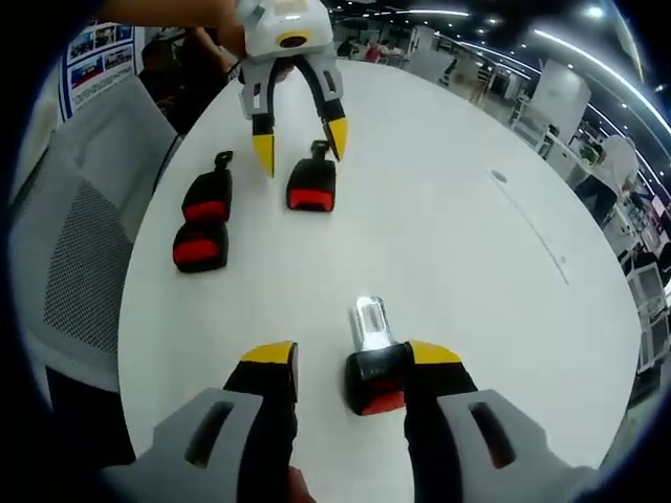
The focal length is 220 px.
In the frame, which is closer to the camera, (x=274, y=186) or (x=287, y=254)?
(x=287, y=254)

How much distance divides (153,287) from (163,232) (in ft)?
0.240

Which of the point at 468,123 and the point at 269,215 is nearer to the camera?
the point at 269,215

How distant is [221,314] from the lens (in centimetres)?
15.9

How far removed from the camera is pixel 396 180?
0.295 metres

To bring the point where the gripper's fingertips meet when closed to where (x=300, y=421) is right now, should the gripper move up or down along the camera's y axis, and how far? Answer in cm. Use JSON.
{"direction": "down", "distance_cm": 5.8}

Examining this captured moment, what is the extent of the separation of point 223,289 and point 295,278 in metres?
0.065

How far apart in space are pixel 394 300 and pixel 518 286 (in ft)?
0.604

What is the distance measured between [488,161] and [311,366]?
534 millimetres

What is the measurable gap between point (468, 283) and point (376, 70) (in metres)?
1.237

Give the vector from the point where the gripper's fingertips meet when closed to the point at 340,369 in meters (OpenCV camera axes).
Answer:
(-0.005, 0.026, 0.023)

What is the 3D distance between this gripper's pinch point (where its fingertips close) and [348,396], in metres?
0.045

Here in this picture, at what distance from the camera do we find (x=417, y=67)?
3.665 ft

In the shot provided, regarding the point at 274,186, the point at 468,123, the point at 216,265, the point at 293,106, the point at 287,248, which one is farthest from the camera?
the point at 468,123

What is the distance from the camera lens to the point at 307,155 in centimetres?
30.4

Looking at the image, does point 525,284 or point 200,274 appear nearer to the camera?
point 200,274

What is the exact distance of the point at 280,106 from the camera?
16.62 inches

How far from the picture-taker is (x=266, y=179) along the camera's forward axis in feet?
0.865

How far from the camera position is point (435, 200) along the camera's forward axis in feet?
0.927

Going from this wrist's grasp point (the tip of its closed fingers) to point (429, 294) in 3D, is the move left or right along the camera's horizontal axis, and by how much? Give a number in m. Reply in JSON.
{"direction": "right", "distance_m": 0.079}

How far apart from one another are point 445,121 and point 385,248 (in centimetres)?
51.1

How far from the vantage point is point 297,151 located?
30.9 centimetres

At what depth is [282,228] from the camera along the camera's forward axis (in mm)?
219

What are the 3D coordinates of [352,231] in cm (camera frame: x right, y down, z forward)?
(1.1, -2.1, 23.0)

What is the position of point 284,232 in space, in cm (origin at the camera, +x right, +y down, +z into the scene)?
(-5.7, -2.0, 21.8)

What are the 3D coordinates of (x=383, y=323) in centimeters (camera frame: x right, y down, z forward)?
(3.3, 5.7, 16.7)

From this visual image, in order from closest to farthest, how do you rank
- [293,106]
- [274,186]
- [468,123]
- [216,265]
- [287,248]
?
[216,265]
[287,248]
[274,186]
[293,106]
[468,123]
